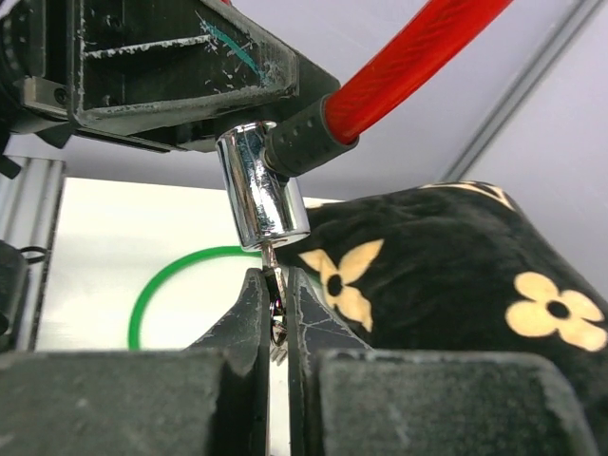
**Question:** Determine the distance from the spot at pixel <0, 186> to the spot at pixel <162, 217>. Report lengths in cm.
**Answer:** 22.0 centimetres

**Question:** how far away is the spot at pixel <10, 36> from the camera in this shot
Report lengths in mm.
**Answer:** 177 millimetres

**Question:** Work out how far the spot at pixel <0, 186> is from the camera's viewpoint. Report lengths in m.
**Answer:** 0.544 metres

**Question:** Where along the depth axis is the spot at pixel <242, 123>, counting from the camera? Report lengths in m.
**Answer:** 0.134 metres

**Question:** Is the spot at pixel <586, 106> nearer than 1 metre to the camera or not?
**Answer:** yep

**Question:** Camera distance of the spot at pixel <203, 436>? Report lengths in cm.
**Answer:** 3.3 centimetres

